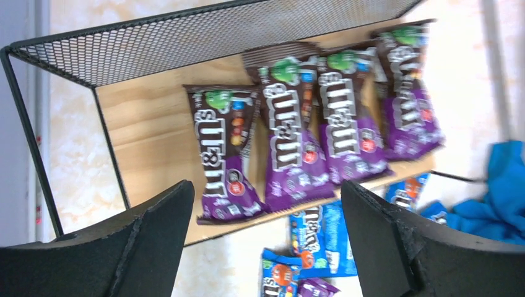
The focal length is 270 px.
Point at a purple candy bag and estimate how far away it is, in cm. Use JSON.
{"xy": [412, 134], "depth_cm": 23.1}
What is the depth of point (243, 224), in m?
0.24
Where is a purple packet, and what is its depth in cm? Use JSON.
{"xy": [279, 65], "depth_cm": 20.7}
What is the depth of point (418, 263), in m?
0.07
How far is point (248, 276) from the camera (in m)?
0.41
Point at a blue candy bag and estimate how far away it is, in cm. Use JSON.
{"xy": [307, 229], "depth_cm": 39.5}
